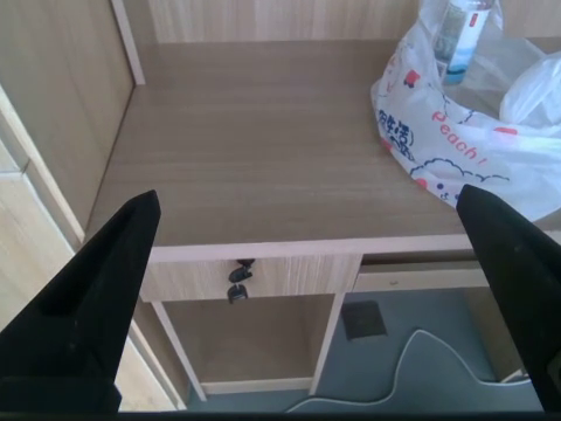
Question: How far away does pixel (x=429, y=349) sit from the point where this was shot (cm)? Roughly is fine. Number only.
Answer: 107

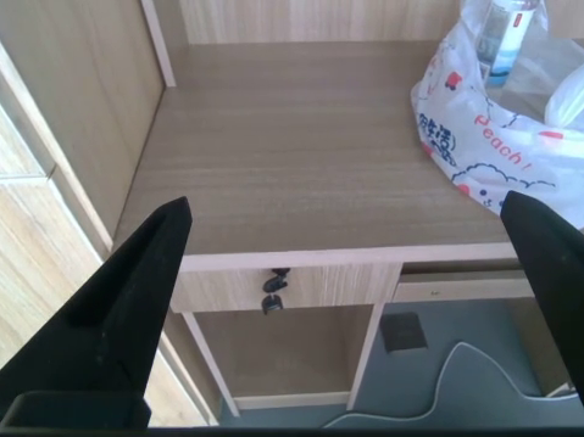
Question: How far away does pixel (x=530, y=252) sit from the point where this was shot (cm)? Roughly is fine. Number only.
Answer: 11

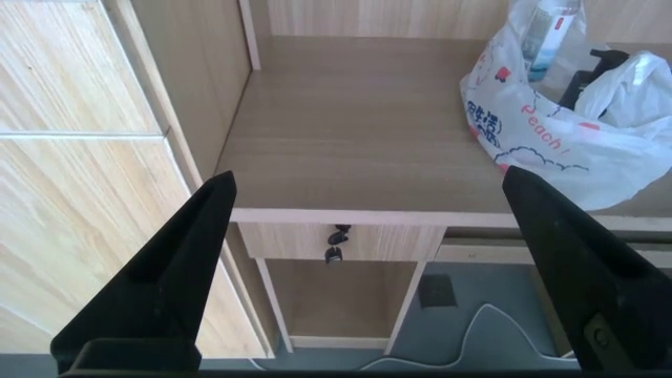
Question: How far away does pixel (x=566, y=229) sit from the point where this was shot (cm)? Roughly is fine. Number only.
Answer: 9

